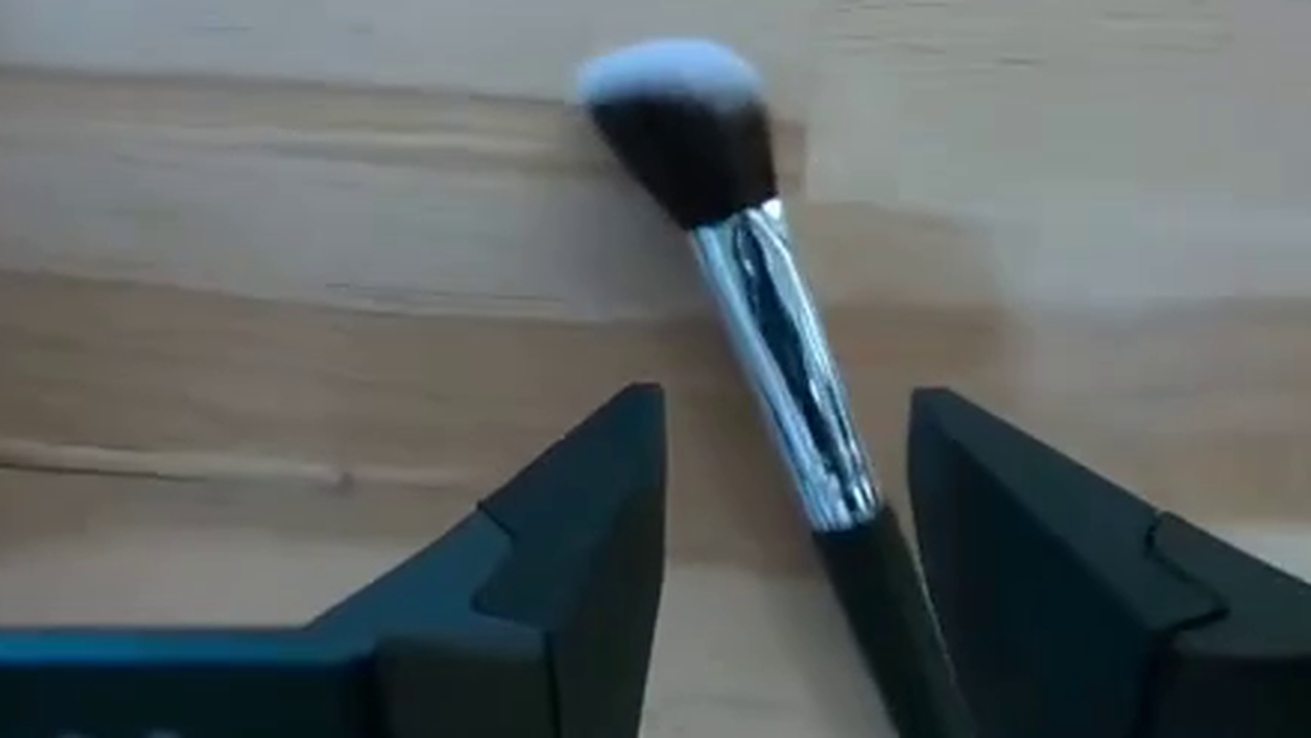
the silver ferrule located at 745,249 length: 4.6 cm
camera range to the dark handle located at 864,554: 13.7 cm
estimated width of the silver ferrule located at 745,249: 1.2 cm
the silver ferrule located at 745,249 distance to camera: 13.1 cm
